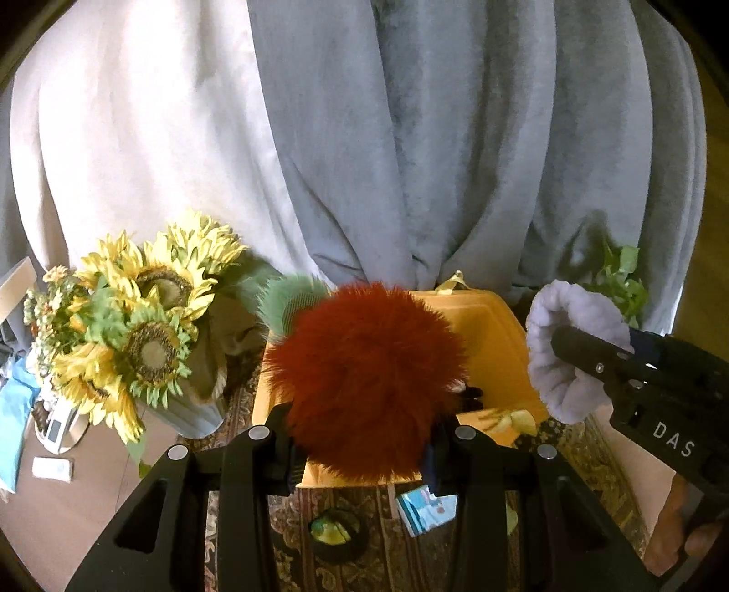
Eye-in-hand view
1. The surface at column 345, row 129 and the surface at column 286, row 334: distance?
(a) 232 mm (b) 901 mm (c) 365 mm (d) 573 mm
(a) 232 mm
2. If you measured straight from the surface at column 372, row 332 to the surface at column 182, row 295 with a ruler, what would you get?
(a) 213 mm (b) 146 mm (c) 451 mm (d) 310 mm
(a) 213 mm
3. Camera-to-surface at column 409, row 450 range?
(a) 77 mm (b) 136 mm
(a) 77 mm
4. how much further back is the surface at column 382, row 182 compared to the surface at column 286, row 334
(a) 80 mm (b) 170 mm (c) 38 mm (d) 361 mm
(b) 170 mm
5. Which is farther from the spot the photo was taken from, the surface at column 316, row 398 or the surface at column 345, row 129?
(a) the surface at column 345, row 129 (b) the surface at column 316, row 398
(a) the surface at column 345, row 129
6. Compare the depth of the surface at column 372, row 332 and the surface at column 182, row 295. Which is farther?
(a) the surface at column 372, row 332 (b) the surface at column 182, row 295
(b) the surface at column 182, row 295
